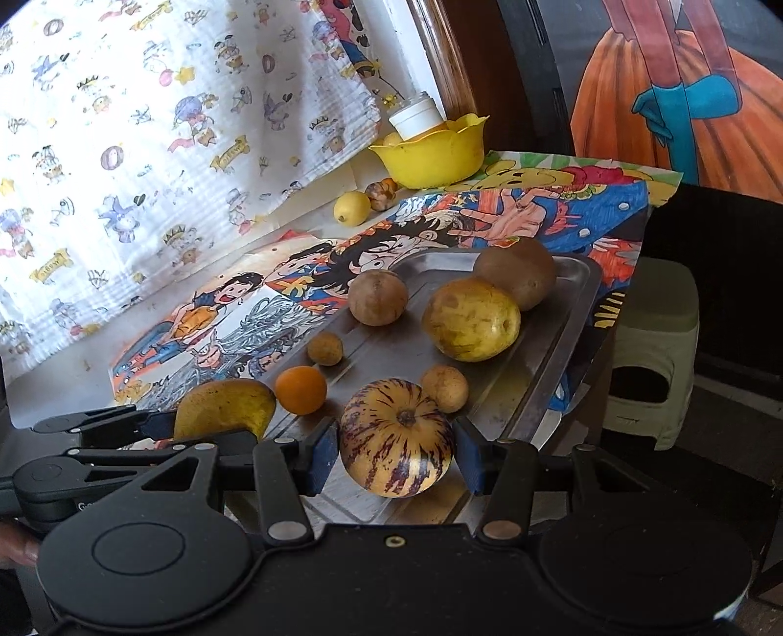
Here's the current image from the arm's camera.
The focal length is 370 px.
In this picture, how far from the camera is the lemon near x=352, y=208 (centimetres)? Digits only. 53
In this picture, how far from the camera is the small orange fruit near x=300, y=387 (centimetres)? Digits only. 23
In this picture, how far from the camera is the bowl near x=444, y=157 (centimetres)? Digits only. 52
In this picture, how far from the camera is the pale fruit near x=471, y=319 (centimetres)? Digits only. 20
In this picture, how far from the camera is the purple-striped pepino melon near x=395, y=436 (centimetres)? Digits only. 13
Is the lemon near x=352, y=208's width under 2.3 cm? no
